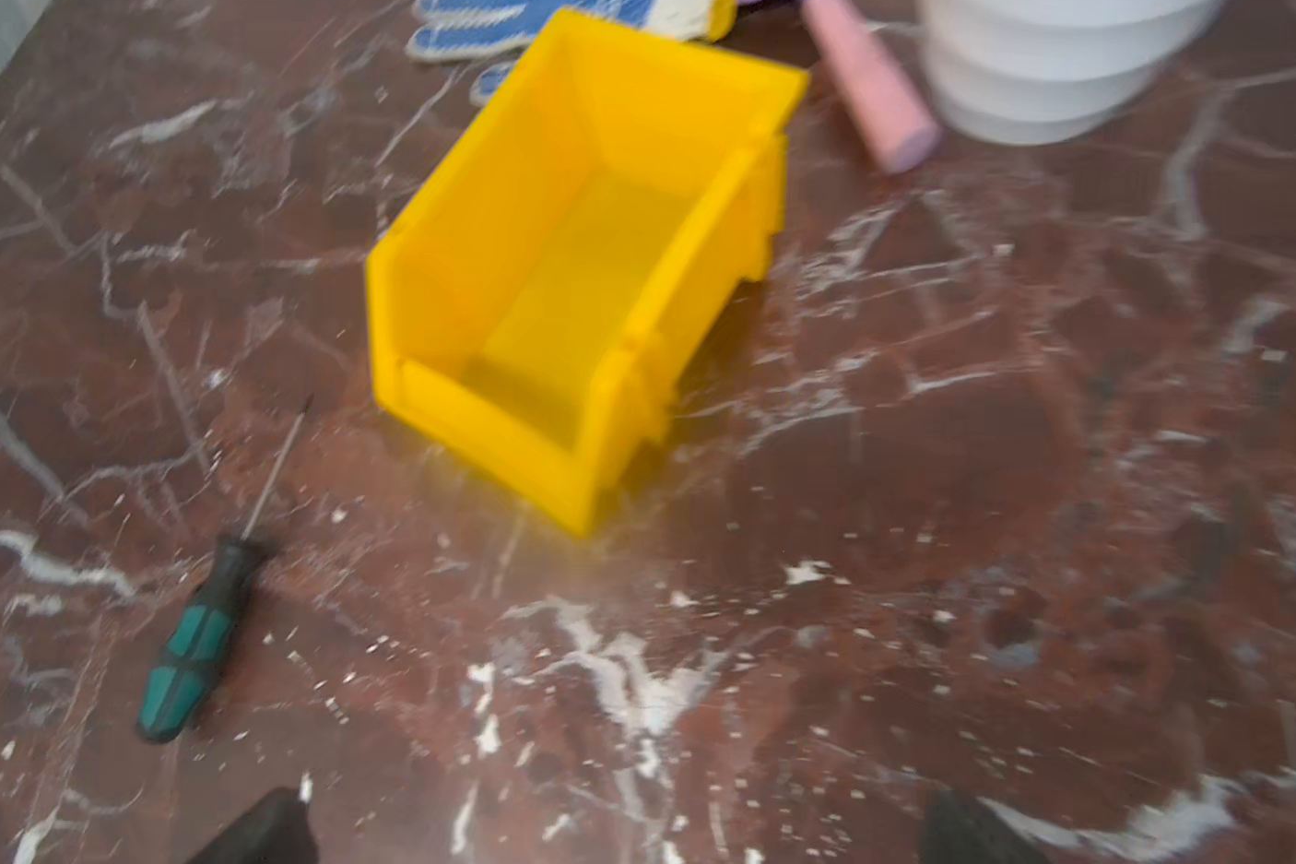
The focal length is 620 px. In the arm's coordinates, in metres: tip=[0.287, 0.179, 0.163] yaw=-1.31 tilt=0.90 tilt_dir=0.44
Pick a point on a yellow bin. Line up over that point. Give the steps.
Yellow bin: pixel (559, 264)
Going straight down, the gripper lands at: (708, 782)
Gap right in the picture ~ -0.064 m
Gap up in the picture ~ 0.230 m
Picture right, in the arm's axes = (cos(yaw), sin(yaw)) = (cos(-1.31), sin(-1.31)) = (0.258, -0.966)
Picture up, in the arm's axes = (-sin(yaw), cos(yaw)) = (0.966, 0.258)
Move = gap right * picture right + gap up * picture up = -0.064 * (0.258, -0.966) + 0.230 * (0.966, 0.258) = (0.206, 0.121) m
Target = tip + move = (0.287, 0.179) + (0.206, 0.121) = (0.493, 0.300) m
Length of the move = sqrt(0.206**2 + 0.121**2) = 0.239 m
Lined up already (within 0.02 m)? 0.239 >= 0.02, so no
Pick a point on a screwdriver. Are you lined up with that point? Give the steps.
Screwdriver: pixel (191, 659)
Going straight down, the gripper lands at: (708, 782)
Gap right in the picture ~ -0.219 m
Gap up in the picture ~ 0.043 m
Picture right, in the arm's axes = (cos(yaw), sin(yaw)) = (cos(-1.31), sin(-1.31)) = (0.258, -0.966)
Picture up, in the arm's axes = (-sin(yaw), cos(yaw)) = (0.966, 0.258)
Move = gap right * picture right + gap up * picture up = -0.219 * (0.258, -0.966) + 0.043 * (0.966, 0.258) = (-0.015, 0.223) m
Target = tip + move = (0.287, 0.179) + (-0.015, 0.223) = (0.272, 0.402) m
Length of the move = sqrt((-0.015)**2 + 0.223**2) = 0.224 m
Lined up (within 0.02 m)? 0.224 >= 0.02, so no
